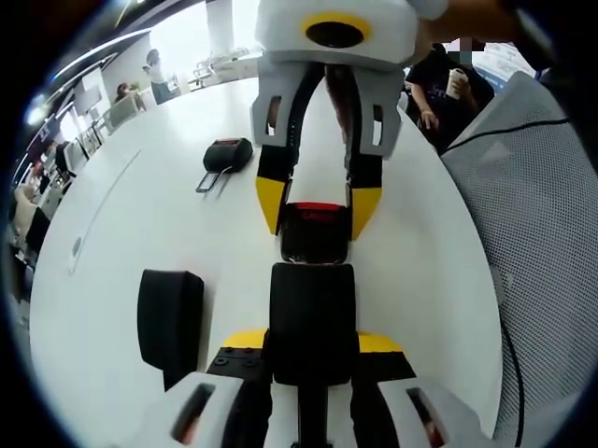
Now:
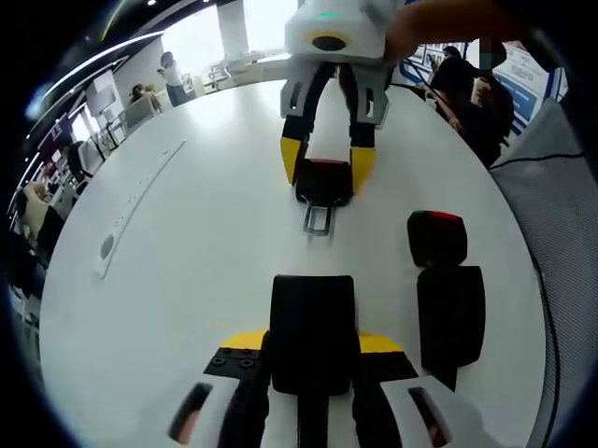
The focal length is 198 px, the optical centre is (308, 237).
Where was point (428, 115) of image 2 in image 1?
hidden
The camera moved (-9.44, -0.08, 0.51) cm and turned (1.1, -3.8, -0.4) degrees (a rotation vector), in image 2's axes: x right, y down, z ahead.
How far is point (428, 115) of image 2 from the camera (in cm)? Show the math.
Match in image 1: hidden, so can't triangulate
Depth ~ 33.4 cm
